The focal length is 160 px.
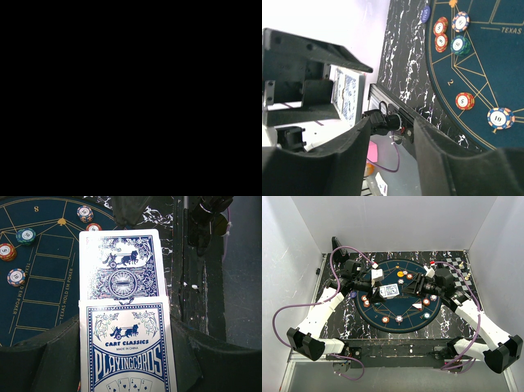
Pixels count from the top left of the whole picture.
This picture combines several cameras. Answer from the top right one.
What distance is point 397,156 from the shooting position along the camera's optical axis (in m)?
0.656

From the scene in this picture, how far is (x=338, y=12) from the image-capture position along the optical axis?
2.113 ft

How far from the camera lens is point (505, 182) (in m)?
0.033

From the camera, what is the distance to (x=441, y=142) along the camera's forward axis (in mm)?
87

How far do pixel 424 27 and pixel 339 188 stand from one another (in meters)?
0.511

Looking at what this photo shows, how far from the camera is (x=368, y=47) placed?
760 millimetres

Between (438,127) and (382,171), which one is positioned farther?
(382,171)

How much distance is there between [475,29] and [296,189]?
0.412 metres

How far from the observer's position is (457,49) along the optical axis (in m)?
0.368

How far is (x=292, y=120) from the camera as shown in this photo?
21.1 centimetres

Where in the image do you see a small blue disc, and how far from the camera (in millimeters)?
(426, 14), 476 millimeters

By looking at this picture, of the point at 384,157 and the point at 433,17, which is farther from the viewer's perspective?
the point at 384,157

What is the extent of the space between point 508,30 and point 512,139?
0.203 m

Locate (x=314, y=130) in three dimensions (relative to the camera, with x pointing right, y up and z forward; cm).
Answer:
(-24.4, -10.2, 49.7)

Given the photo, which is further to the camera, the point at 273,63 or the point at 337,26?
the point at 337,26

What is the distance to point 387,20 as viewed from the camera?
0.694 meters

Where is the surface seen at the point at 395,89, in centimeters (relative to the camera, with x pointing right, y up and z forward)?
(0.8, 3.7, 65.5)

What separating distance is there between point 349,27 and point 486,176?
0.751m
